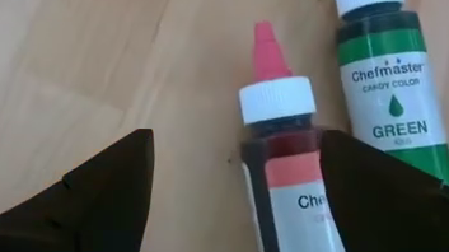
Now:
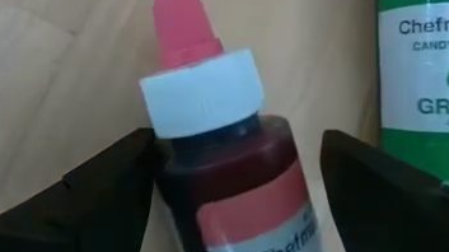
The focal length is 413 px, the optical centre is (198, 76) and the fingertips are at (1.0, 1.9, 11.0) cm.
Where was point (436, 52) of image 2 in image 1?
[378, 92]
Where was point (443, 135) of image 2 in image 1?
[393, 152]
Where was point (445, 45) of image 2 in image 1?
[383, 86]
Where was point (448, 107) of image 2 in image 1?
[393, 131]
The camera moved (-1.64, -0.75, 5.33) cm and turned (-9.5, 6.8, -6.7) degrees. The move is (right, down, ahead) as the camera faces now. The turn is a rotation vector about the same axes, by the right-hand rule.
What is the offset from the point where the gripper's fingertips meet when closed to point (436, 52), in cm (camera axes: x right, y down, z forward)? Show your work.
Same point in image 1: (378, 92)
Lens distortion: small
Without the rotation = (378, 92) rotated by (9.5, -6.8, 6.7) degrees = (324, 41)
Shift in x = 324 - 436 = -112 px
Pixels from centre = 324 - 198 = 126 px
Depth = (focal length * move right - pixels from centre * move ahead) / shift = (413 * (-1.64) - 126 * 5.33) / (-112) = (-677.32 - 671.58) / (-112) = -1348.9 / (-112) = 12.0 cm
Right of the camera = (x - centre x) * depth / focal length = (436 - 198) * 12.0 / 413 = 6.9 cm
Down from the camera = (y - centre y) * depth / focal length = (52 - 76) * 12.0 / 413 = -0.7 cm
Offset = (right, down, depth) - fingertips = (6.9, -0.7, 12.0) - (1.0, 1.9, 11.0) = (5.9, -2.6, 1.0) cm
If I closed now, would that point be between the fingertips? no
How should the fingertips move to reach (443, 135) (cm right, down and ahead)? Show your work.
Same point in image 1: (393, 152)
Lens distortion: small
Without the rotation = (393, 152) rotated by (9.5, -6.8, 6.7) degrees = (327, 99)
Shift in x = 327 - 443 = -116 px
Pixels from centre = 327 - 198 = 129 px
Depth = (focal length * move right - pixels from centre * move ahead) / shift = (413 * (-1.64) - 129 * 5.33) / (-116) = (-677.32 - 687.57) / (-116) = -1364.89 / (-116) = 11.8 cm
Right of the camera = (x - centre x) * depth / focal length = (443 - 198) * 11.8 / 413 = 7.0 cm
Down from the camera = (y - centre y) * depth / focal length = (135 - 76) * 11.8 / 413 = 1.7 cm
Offset = (right, down, depth) - fingertips = (7.0, 1.7, 11.8) - (1.0, 1.9, 11.0) = (6.0, -0.2, 0.8) cm
If I closed now, would that point be between the fingertips? no
